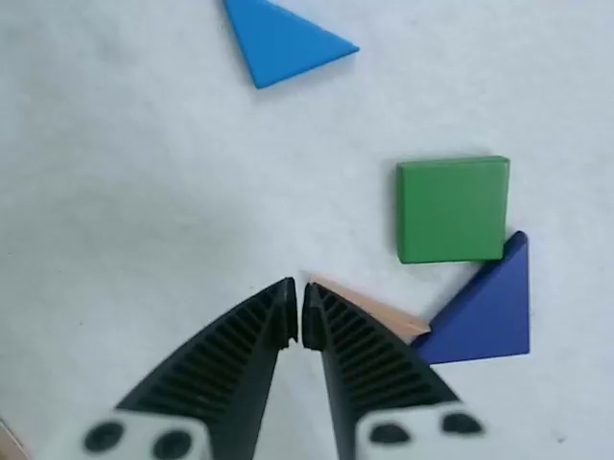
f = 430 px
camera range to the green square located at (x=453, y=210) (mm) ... 145
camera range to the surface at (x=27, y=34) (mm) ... 141
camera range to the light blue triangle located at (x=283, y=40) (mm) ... 132
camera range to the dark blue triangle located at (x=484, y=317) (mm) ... 157
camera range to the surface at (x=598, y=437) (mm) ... 182
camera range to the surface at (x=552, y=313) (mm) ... 165
